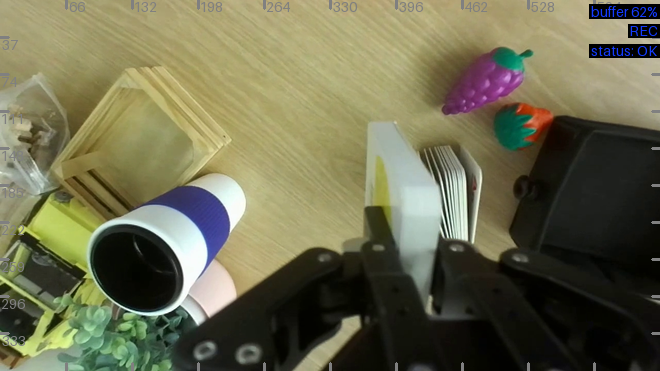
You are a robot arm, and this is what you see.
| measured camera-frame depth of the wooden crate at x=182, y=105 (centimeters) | 39.0 |
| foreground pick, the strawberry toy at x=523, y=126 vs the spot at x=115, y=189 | strawberry toy at x=523, y=126 |
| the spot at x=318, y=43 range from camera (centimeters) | 38.0 |
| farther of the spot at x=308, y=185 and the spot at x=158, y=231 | spot at x=308, y=185 |
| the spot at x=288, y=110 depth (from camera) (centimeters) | 40.7 |
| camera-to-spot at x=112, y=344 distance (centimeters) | 38.4 |
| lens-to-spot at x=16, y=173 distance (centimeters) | 37.6 |
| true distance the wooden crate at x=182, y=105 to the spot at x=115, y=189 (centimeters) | 15.9 |
